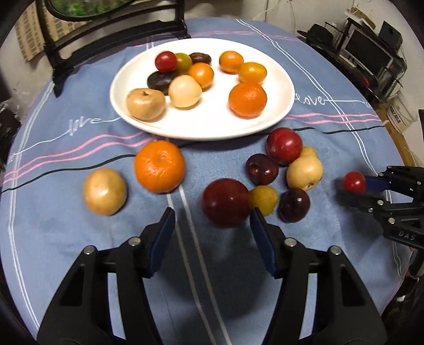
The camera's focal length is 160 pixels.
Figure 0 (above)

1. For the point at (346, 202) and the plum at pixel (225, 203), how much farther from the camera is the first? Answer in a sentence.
Behind the plum at pixel (225, 203), at a greater camera distance, sits the point at (346, 202), by 1.3 inches.
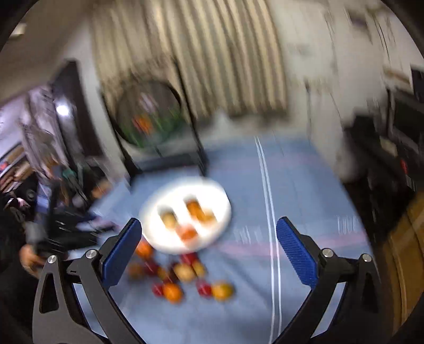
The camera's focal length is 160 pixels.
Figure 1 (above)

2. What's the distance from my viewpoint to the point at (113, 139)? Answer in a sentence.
The point at (113, 139) is at a depth of 56.6 inches.
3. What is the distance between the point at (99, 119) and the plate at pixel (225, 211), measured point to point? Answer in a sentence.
A string stretched from the point at (99, 119) to the plate at pixel (225, 211) would measure 64.7 inches.
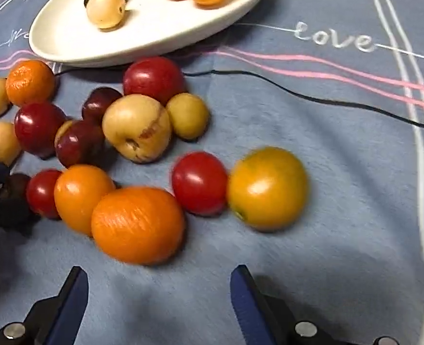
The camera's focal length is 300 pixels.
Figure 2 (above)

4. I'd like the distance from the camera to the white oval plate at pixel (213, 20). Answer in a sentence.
The white oval plate at pixel (213, 20) appears at a camera distance of 7.3 inches.
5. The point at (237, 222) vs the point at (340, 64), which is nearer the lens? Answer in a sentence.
Of the point at (237, 222) and the point at (340, 64), nearest the camera position is the point at (237, 222).
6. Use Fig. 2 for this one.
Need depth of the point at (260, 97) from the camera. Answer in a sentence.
The camera sees the point at (260, 97) at a depth of 7.0 inches.
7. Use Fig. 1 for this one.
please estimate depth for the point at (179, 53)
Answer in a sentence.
Measured from the camera, the point at (179, 53) is 32.8 inches away.
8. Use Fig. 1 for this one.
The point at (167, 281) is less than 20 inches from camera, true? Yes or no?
Yes.
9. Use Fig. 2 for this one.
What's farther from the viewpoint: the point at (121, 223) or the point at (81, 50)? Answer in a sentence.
Of the point at (121, 223) and the point at (81, 50), the one with the larger depth is the point at (81, 50).
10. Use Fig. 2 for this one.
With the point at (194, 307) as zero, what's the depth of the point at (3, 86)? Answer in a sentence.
The point at (3, 86) sits deeper in the scene than the point at (194, 307), by 4.0 inches.
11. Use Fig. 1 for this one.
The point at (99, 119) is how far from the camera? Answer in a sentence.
The z-distance from the camera to the point at (99, 119) is 52.4 inches.
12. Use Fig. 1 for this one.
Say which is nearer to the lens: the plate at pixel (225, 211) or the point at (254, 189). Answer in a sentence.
Of the plate at pixel (225, 211) and the point at (254, 189), nearest the camera position is the plate at pixel (225, 211).
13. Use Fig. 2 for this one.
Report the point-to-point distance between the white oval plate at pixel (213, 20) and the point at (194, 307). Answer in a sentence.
The direct distance between the white oval plate at pixel (213, 20) and the point at (194, 307) works out to 6.9 inches.
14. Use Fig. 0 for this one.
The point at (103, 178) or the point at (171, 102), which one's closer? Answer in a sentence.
Looking at the point at (171, 102) and the point at (103, 178), the camera sits closer to the point at (103, 178).
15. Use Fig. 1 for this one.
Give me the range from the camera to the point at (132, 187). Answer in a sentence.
The estimated depth of the point at (132, 187) from the camera is 25.0 inches.
